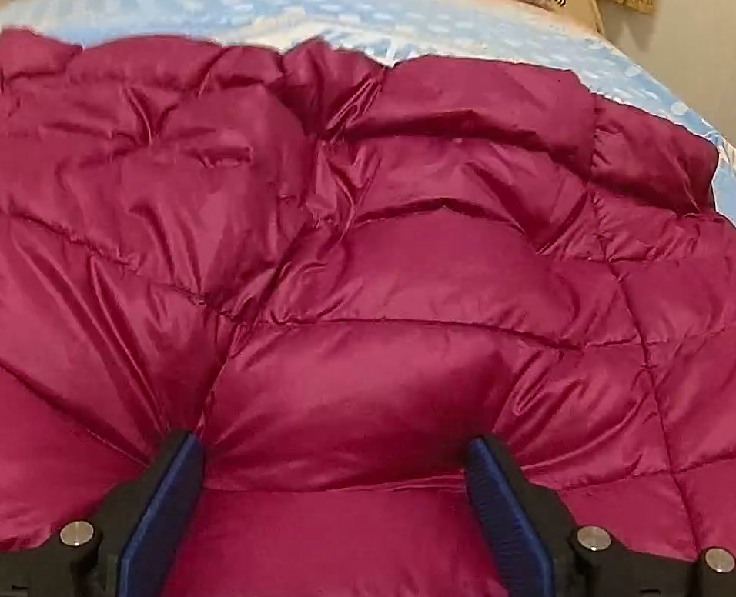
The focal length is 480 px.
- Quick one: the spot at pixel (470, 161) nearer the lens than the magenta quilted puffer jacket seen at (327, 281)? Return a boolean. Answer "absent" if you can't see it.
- false
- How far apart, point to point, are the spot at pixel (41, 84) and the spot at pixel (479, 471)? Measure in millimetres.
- 247mm
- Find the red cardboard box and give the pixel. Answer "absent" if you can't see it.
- absent
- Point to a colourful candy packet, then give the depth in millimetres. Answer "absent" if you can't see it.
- absent
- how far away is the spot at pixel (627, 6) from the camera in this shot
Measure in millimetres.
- 1263mm
